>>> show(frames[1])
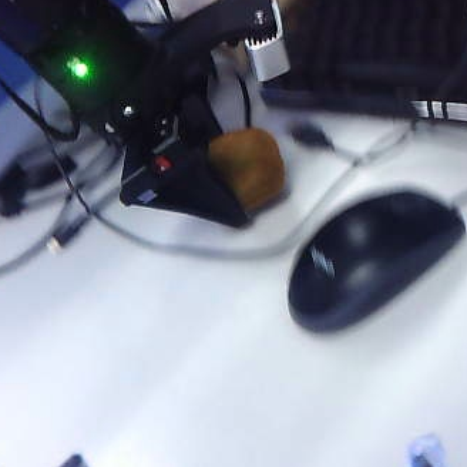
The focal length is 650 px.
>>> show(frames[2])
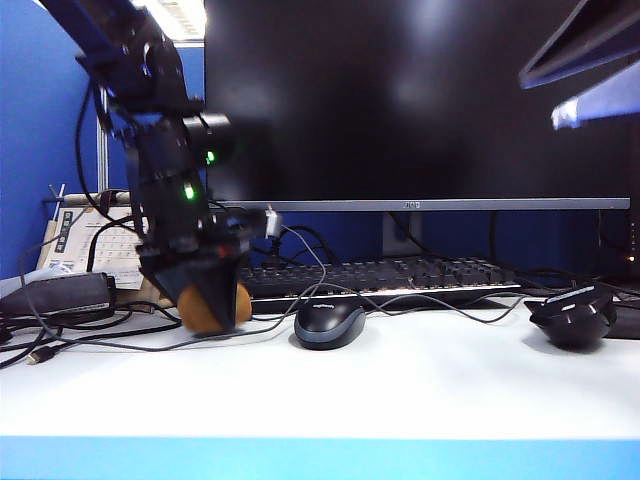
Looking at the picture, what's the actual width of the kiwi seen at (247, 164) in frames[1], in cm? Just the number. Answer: 3.9
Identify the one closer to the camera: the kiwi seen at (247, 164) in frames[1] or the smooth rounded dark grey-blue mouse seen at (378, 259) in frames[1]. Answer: smooth rounded dark grey-blue mouse
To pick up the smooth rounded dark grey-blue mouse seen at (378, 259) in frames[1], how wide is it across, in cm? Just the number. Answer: 5.6
